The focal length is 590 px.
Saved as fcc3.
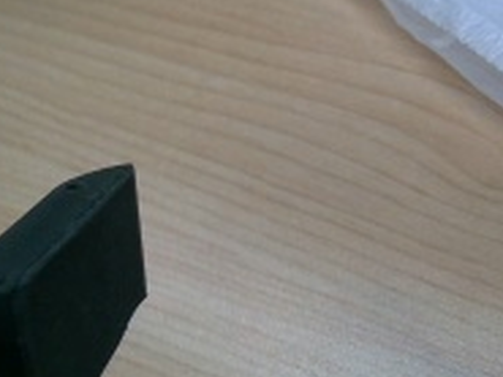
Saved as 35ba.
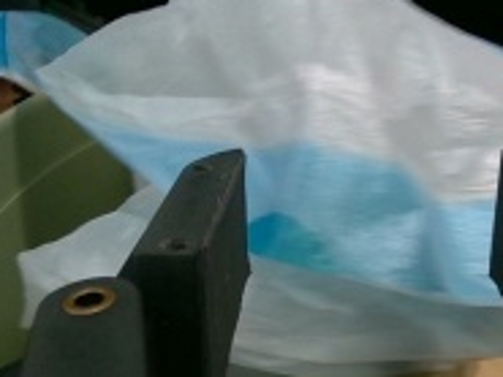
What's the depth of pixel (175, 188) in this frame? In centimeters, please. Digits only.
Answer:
9.4
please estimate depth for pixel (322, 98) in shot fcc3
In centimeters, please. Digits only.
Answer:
19.0
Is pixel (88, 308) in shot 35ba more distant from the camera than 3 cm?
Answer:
Yes.
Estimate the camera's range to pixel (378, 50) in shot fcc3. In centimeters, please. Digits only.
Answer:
20.1
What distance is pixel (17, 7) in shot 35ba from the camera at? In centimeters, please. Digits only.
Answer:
31.7
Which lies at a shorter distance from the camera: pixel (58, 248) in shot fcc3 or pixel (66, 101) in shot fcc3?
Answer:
pixel (58, 248) in shot fcc3
